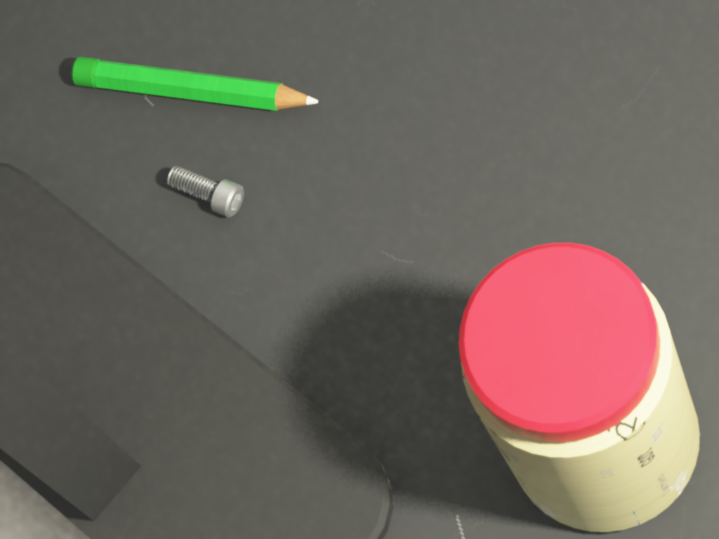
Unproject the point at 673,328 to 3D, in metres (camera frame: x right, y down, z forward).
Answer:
(0.107, 0.020, 0.842)

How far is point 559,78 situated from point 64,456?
225 mm

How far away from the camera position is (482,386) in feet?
2.374

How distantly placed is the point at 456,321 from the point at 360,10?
12.9 centimetres

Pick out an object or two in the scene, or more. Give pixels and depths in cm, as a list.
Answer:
- pencil (186, 85): 90.3 cm
- bolt (208, 190): 88.7 cm

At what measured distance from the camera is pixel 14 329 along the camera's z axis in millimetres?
884

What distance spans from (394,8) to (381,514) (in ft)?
0.636

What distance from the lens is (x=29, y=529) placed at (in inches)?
18.56

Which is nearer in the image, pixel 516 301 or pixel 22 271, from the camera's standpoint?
pixel 516 301

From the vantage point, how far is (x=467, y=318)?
73.2cm

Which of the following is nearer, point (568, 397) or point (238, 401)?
point (568, 397)

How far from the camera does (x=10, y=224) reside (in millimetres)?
899

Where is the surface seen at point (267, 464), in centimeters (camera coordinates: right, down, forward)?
(-3.2, 6.7, 84.6)

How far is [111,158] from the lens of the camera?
911 millimetres

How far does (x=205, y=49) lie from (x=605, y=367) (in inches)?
10.33

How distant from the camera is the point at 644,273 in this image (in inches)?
33.49

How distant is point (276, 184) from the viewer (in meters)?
0.893

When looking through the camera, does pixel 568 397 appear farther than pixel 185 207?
No
